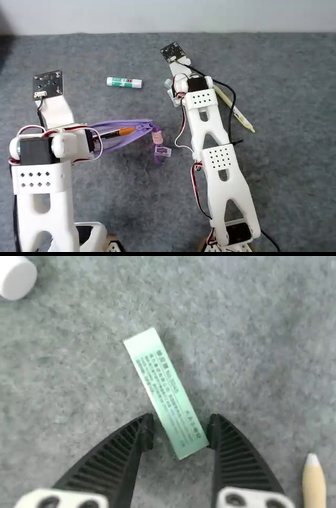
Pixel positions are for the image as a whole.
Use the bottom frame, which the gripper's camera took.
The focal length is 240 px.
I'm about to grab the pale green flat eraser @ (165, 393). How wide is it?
1.7 cm
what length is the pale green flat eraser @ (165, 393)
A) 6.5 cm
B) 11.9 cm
A
